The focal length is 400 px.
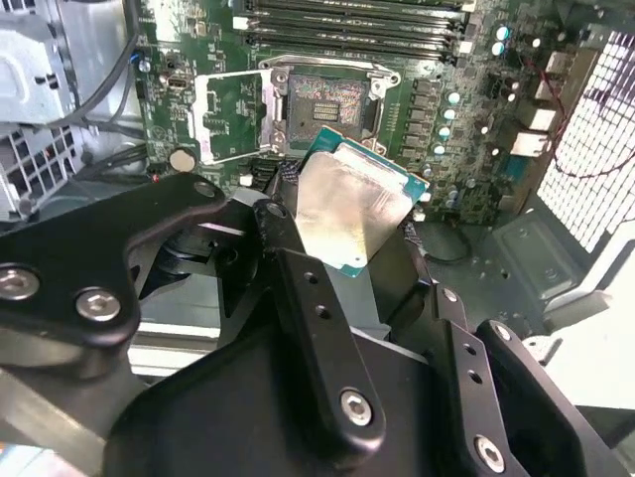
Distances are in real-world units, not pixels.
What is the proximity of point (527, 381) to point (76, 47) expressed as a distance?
1.145 feet

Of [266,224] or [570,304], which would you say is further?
[570,304]

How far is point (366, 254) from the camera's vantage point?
157 millimetres

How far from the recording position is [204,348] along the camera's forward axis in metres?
0.233

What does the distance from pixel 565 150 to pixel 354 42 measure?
162 millimetres

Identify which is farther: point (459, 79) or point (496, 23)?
point (459, 79)

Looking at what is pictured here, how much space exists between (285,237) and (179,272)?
0.028m

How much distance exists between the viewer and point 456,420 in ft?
0.230

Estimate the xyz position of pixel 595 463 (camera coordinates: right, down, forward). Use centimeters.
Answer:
(5.6, 4.6, 7.8)

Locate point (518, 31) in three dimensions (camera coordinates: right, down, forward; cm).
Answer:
(13.8, -14.0, 26.5)

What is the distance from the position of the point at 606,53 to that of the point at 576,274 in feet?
0.443

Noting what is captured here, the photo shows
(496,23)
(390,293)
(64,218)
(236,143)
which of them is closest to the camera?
(64,218)

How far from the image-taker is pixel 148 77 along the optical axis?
288mm

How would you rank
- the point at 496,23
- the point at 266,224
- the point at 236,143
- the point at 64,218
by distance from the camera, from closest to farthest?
the point at 64,218, the point at 266,224, the point at 496,23, the point at 236,143

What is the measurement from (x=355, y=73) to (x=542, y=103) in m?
0.133

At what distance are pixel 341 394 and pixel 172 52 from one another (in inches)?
11.27

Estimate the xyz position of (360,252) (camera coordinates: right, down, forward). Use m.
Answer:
(0.018, 0.006, 0.156)

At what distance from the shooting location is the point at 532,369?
10.0 cm

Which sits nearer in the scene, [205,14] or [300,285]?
[300,285]

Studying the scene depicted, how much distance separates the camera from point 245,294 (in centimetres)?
9.9

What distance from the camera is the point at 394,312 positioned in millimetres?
129

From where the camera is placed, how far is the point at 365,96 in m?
0.289

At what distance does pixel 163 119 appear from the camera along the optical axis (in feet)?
1.007
